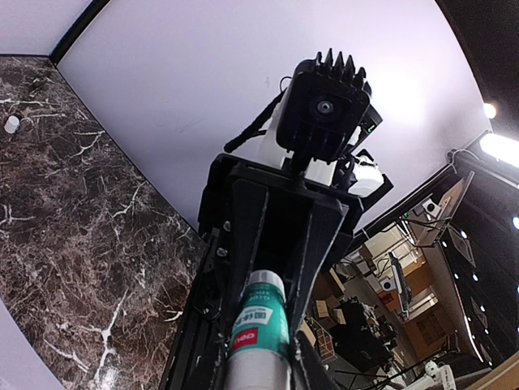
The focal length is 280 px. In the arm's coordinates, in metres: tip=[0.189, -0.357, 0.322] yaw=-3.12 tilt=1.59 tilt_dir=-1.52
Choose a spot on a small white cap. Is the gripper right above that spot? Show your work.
Small white cap: at (262, 275)
Spot straight below the gripper: (259, 343)
Offset right in the image ~ -0.001 m
Offset up in the image ~ 0.038 m
Image right, in the arm's axes = (cos(yaw), sin(yaw)) = (cos(-3.12), sin(-3.12)) = (-1.000, -0.022)
Image up, in the arm's axes = (-sin(yaw), cos(yaw)) = (0.022, -1.000)
Move = offset right * image right + offset up * image up = -0.001 * (-1.000, -0.022) + 0.038 * (0.022, -1.000) = (0.002, -0.038) m
New position = tip + move = (0.189, -0.357) + (0.002, -0.038) = (0.191, -0.395) m
Distance to move = sqrt(0.002**2 + (-0.038)**2) = 0.038 m
Lined up (within 0.02 m)? 0.038 >= 0.02, so no
